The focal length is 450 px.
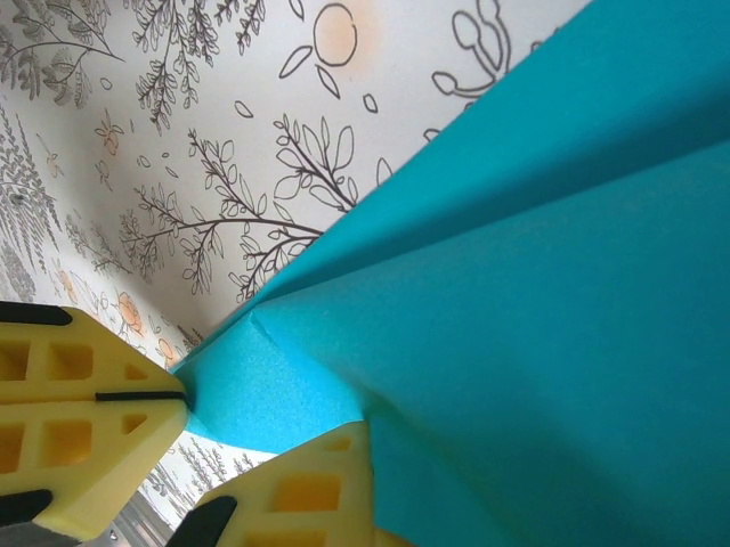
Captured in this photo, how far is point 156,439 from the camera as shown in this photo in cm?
11.7

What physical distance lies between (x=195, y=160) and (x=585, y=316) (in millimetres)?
90

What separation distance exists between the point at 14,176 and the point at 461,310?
0.246 metres

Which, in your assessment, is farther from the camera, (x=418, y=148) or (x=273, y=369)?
(x=273, y=369)

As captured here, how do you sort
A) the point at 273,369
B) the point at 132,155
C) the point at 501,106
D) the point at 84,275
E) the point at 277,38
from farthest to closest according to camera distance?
the point at 84,275, the point at 132,155, the point at 273,369, the point at 277,38, the point at 501,106

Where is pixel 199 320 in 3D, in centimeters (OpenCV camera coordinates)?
(-5.1, 1.4, 13.3)

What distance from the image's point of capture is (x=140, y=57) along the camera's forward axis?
4.14 inches

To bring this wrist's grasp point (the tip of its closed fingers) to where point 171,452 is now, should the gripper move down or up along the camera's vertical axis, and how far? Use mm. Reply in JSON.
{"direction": "down", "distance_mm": 46}

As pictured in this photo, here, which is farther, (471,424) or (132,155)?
(132,155)

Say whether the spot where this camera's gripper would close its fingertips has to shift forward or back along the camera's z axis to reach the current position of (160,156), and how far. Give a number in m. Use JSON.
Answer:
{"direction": "forward", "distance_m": 0.022}

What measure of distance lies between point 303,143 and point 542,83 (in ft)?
0.140

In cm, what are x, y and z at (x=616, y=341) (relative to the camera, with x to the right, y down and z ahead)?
(2.9, 0.8, 5.3)

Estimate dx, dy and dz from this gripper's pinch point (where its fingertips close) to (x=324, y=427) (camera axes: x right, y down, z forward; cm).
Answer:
(-1.1, 0.0, 0.9)

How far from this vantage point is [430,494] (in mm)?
70

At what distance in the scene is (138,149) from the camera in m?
0.122

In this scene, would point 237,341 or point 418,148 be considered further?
point 237,341

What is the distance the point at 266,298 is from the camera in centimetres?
10.0

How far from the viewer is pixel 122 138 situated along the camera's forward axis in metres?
0.126

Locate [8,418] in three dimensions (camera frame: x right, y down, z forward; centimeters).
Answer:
(-8.0, 3.2, 9.7)

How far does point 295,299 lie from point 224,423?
2.42 inches

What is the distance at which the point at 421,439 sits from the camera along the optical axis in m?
0.079

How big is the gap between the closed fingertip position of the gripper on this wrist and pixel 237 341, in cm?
4.1

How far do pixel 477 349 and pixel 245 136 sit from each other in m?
0.061

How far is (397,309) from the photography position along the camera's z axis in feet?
0.242

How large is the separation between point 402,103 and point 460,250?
0.90 inches

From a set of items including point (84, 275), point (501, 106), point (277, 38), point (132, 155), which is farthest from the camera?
point (84, 275)

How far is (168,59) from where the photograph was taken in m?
0.099
